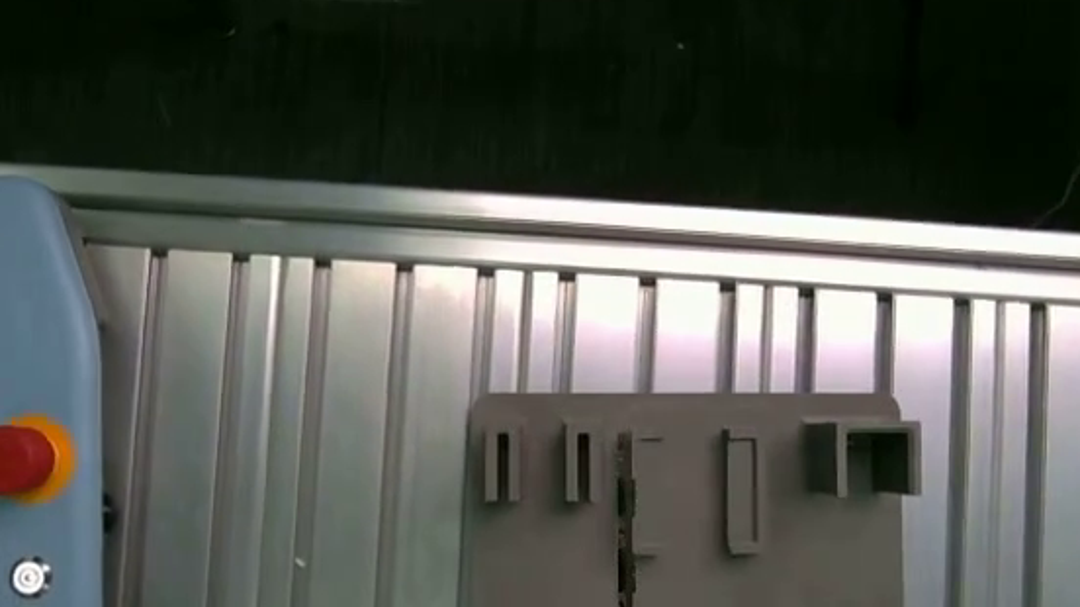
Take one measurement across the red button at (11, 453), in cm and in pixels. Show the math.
Physical size ≈ 2.7 cm
Opposite edges: (11, 425), (11, 494)
Apparent size = 494 - 425 = 69 px
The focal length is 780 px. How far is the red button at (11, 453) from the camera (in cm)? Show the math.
Distance from the camera = focal length · physical size / apparent size = 780 · 2.7 / 69 = 30.5 cm
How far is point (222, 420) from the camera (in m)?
0.37
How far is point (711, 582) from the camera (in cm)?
36.9
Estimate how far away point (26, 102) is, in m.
1.16
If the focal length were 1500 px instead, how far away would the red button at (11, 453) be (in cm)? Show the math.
Distance from the camera = focal length · physical size / apparent size = 1500 · 2.7 / 69 = 58.7 cm
